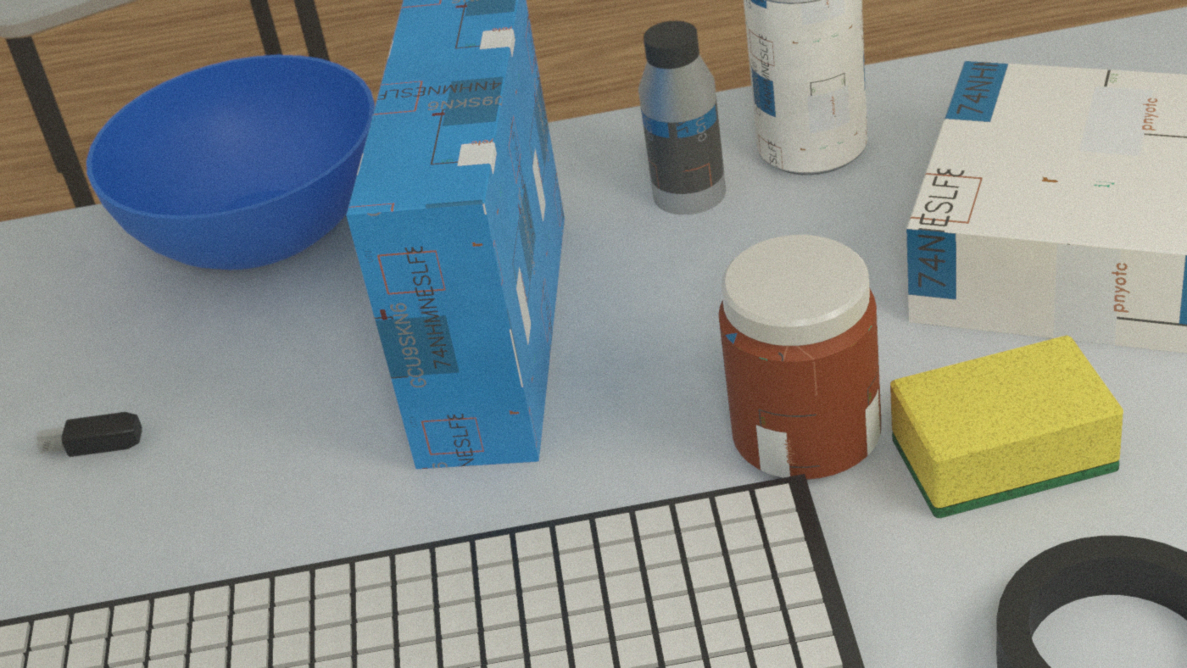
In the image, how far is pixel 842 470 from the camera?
33.54 inches

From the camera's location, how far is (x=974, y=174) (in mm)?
926

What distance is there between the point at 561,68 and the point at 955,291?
6.847 ft

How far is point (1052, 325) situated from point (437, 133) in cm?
32.7

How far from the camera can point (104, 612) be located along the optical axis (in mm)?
831

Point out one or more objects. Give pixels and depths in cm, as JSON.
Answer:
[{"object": "box", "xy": [462, 231], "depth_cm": 80.4}, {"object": "bottle", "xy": [681, 121], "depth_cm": 99.9}]

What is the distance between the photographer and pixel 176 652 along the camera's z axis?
2.648 ft

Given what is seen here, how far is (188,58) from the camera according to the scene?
3.141m

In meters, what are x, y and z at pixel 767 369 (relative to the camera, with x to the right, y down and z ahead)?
(0.079, 0.016, 0.813)

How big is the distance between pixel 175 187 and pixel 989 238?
505 millimetres

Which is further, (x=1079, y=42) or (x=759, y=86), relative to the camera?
(x=1079, y=42)

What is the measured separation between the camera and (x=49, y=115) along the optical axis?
95.53 inches

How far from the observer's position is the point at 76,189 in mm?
2503

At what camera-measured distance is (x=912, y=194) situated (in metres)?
1.026

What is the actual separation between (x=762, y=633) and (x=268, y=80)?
527mm

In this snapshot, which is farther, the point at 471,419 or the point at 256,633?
the point at 471,419

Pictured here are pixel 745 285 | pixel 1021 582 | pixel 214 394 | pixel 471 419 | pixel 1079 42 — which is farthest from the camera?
pixel 1079 42

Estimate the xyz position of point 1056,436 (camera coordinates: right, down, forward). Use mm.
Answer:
(211, 46, 812)
